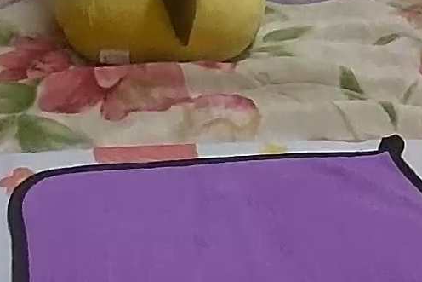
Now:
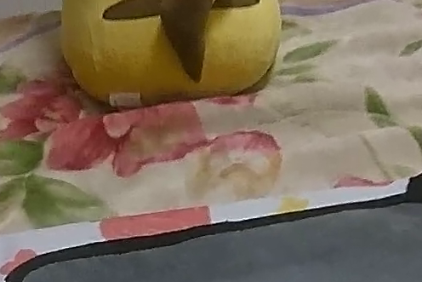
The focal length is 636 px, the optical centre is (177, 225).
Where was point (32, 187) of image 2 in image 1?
[25, 123]
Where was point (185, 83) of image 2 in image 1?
[174, 46]
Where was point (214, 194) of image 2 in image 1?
[198, 139]
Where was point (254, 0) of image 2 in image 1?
out of view
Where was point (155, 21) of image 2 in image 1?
out of view
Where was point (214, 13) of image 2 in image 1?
out of view
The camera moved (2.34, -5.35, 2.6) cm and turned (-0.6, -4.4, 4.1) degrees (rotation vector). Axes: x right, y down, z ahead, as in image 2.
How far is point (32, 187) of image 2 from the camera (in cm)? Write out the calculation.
In image 1: (25, 123)
Lens distortion: too large to triangulate
Estimated depth ~ 51.7 cm
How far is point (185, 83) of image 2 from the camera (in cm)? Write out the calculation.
In image 1: (174, 46)
Lens distortion: too large to triangulate
Estimated depth ~ 60.0 cm
